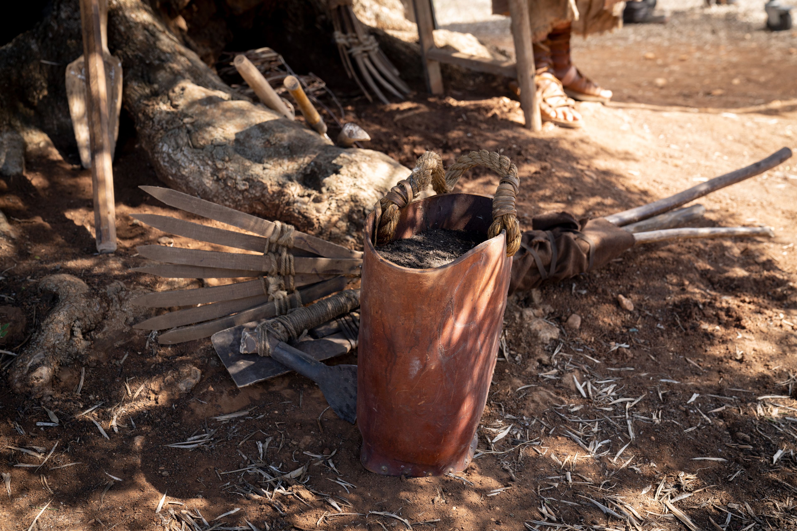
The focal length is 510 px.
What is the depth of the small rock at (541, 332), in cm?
278.9
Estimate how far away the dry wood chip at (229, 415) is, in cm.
220.7
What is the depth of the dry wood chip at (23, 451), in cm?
198.0
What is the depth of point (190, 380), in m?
2.332
